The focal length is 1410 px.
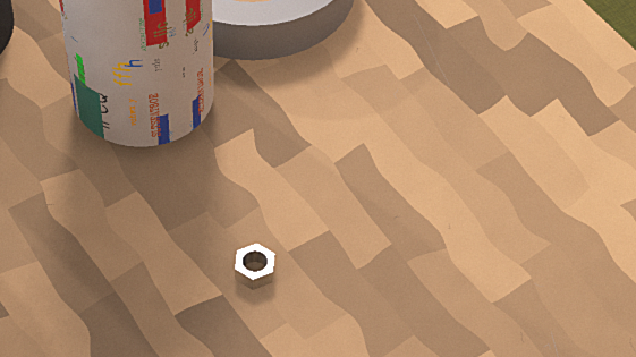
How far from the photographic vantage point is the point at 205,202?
2.051 feet

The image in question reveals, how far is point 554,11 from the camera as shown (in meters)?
0.71

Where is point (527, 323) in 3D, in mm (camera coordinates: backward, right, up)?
(-594, 88, -61)

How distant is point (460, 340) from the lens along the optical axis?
0.59 meters

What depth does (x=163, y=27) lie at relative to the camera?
0.58 m

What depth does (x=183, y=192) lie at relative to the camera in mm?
628

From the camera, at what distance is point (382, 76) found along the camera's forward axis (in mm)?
676

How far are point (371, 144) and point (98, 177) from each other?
0.410 feet

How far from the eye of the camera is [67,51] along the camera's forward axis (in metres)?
0.61

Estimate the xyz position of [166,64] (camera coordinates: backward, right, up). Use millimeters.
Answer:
(-597, -64, 48)

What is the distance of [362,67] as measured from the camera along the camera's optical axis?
67.9 centimetres

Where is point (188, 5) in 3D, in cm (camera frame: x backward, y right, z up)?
(-57.9, -5.3, 7.1)

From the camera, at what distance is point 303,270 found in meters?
0.60
